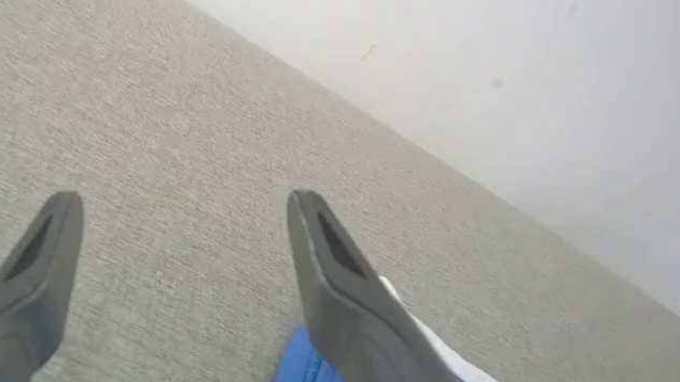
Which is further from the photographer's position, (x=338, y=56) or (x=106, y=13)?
(x=338, y=56)

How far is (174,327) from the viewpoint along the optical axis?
0.18m

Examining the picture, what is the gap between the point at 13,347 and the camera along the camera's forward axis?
64 millimetres

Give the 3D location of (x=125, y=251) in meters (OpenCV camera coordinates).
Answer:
(-0.078, 0.023, 0.185)

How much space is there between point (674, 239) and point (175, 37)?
66.4 centimetres

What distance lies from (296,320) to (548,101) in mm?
454

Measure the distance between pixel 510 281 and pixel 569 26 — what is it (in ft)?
0.93

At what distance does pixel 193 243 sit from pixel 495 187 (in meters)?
0.52

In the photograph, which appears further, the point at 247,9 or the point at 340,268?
the point at 247,9

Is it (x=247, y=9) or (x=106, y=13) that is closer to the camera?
(x=106, y=13)

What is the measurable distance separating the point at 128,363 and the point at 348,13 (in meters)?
0.42

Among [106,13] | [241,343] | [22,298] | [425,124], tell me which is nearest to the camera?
[22,298]

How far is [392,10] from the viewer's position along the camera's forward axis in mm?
509

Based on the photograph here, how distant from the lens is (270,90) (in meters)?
0.34

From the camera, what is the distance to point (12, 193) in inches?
6.56

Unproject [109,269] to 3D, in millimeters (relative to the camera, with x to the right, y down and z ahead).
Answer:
(-80, 29, 176)

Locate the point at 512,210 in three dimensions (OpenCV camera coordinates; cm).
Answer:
(13.3, 1.4, 46.9)

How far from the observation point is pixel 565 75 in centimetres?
56.8

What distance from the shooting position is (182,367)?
0.575 feet

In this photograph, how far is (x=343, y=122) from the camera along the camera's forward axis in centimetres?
37.4

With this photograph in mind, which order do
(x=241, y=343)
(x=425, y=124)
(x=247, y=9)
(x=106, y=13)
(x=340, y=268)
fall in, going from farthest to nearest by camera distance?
(x=425, y=124) > (x=247, y=9) > (x=106, y=13) > (x=241, y=343) > (x=340, y=268)

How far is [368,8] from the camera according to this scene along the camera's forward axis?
50.6cm

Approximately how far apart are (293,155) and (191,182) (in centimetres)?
8.2
